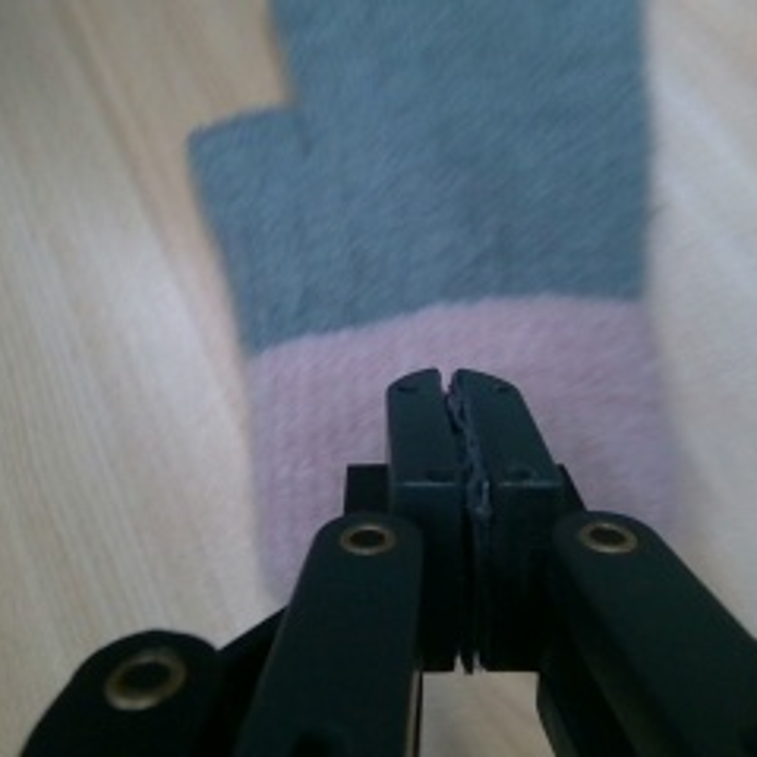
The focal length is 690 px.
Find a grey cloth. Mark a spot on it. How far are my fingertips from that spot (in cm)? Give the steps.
Where the fingertips would meet: at (444, 418), depth ≈ 11.2 cm
Grey cloth: at (440, 184), depth ≈ 15.8 cm
Ahead = object depth - fingertip depth = 15.8 - 11.2 = 4.6 cm
Right of the fingertips ≈ 0.3 cm
Down from the fingertips ≈ -5.1 cm
Straight-line distance = sqrt(ahead^2 + right^2 + down^2) = sqrt(4.6^2 + 0.3^2 + (-5.1)^2) = 6.9 cm
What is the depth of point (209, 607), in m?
0.15
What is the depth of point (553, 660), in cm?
7.3
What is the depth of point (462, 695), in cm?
13.4
